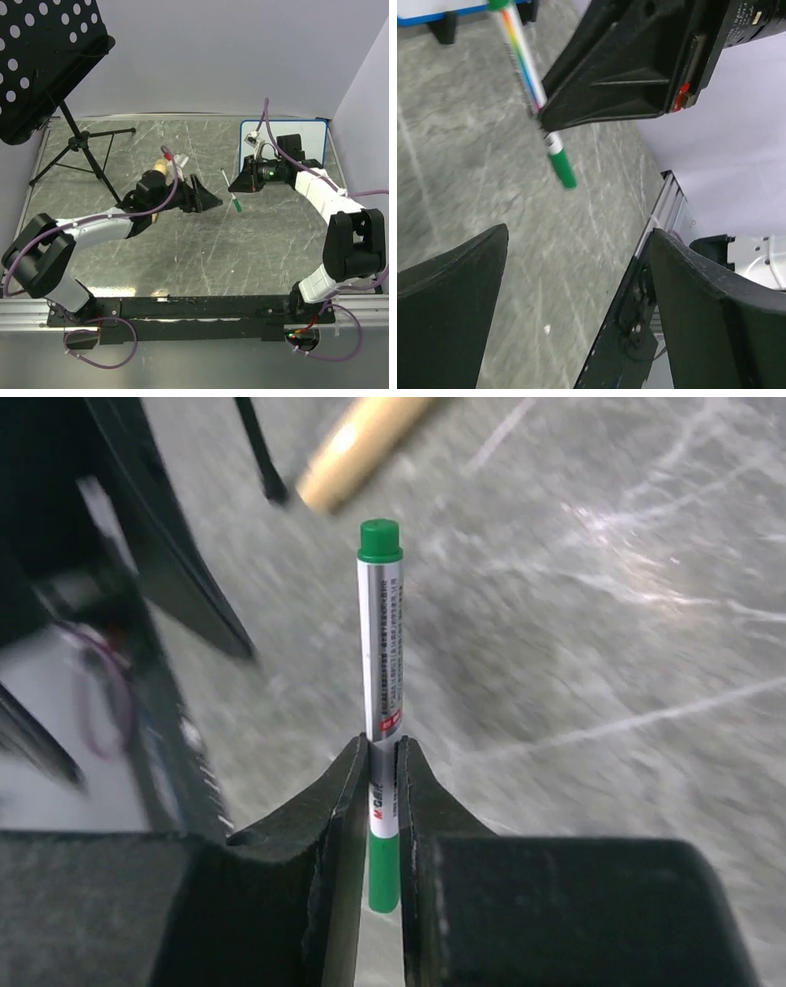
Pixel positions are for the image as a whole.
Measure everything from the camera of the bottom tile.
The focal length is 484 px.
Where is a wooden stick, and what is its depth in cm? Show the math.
Location: (362, 444)
Edges: (339, 422), (383, 461)
Apparent size = √((383 - 339)² + (461 - 422)²) = 59 px
True size ≈ 3.9 cm
Depth = focal length × true size / apparent size = 484 × 3.9 / 59 = 32.0 cm
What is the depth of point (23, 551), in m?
0.179
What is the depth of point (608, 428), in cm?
25.9
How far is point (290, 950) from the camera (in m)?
0.056
